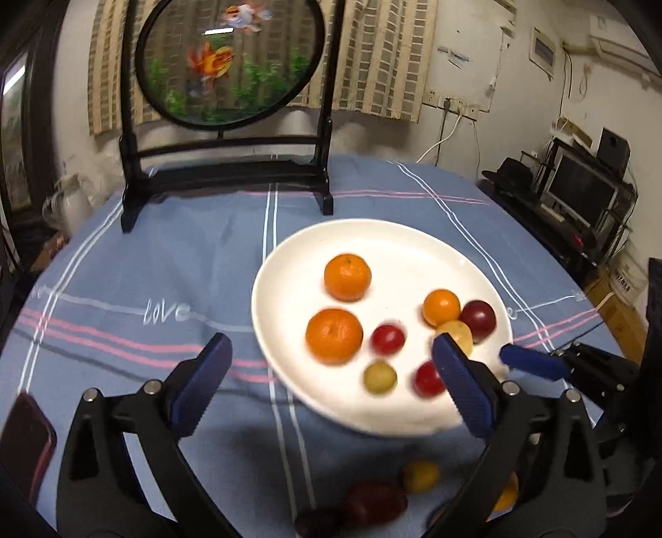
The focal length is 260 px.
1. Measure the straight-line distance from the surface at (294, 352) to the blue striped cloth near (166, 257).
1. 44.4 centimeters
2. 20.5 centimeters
2
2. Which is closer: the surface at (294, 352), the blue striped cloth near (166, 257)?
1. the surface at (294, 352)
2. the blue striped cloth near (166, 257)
1
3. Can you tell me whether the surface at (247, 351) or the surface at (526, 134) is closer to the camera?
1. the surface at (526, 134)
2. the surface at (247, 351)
2
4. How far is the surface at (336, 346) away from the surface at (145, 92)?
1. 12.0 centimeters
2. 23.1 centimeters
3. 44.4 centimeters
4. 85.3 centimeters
3
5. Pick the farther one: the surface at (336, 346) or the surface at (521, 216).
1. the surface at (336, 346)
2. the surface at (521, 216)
2
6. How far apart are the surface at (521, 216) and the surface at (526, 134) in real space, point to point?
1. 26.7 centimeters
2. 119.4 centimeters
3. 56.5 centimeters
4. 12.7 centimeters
3
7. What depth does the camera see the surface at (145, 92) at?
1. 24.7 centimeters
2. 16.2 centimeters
1
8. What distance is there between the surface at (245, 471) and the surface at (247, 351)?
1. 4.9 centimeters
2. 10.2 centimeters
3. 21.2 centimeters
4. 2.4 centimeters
2
